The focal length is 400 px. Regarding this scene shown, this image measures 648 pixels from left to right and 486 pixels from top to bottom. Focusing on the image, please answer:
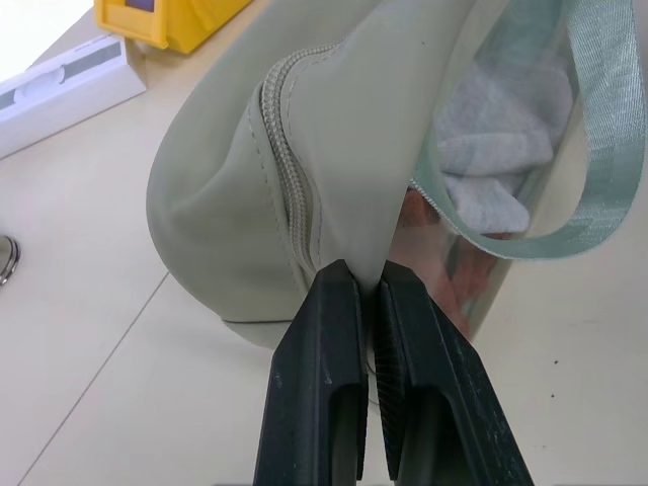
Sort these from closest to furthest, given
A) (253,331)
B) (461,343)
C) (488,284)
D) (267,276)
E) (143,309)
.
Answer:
(461,343) < (267,276) < (253,331) < (488,284) < (143,309)

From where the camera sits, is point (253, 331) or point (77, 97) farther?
point (77, 97)

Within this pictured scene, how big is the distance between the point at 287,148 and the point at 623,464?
177mm

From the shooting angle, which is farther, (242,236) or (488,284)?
(488,284)

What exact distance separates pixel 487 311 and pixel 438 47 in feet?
0.486

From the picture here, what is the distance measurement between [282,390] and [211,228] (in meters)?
0.066

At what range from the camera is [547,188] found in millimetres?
229

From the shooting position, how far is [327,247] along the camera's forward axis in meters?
0.099

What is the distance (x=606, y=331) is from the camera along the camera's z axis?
18.1 centimetres

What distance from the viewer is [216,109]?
0.115 m

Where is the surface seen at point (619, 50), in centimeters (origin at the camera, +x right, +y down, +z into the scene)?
(12.0, -8.0, 16.1)

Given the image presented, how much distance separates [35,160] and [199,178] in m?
0.403

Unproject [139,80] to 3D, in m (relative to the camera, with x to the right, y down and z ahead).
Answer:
(-0.187, -0.168, 0.402)

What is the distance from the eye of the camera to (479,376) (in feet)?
0.208

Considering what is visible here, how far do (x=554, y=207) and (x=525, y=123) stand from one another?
52mm

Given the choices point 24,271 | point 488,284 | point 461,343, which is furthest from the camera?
point 24,271

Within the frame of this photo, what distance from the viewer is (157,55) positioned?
17.31 inches

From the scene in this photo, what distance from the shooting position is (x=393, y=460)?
0.071 metres

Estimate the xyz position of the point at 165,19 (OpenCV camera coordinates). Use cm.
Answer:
(-15.0, -21.4, 37.5)

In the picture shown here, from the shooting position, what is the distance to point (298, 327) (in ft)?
0.230

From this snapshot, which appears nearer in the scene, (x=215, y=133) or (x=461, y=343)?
(x=461, y=343)

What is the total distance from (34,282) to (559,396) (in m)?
0.367

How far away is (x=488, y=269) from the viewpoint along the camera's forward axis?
0.675 feet
